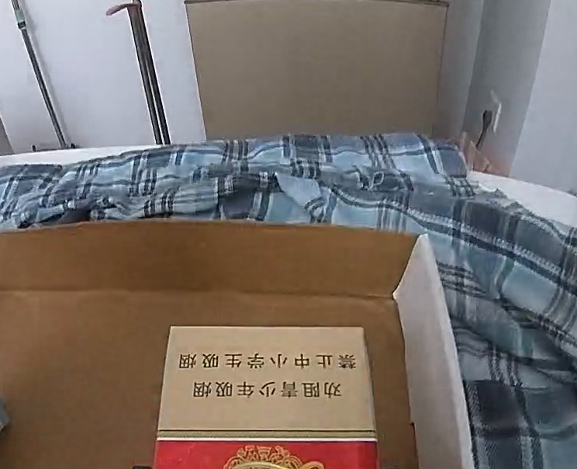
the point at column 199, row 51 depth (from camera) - 98 centimetres
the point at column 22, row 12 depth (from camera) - 133 centimetres
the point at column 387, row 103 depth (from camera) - 103 centimetres
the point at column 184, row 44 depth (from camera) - 141 centimetres
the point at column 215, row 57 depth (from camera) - 98 centimetres
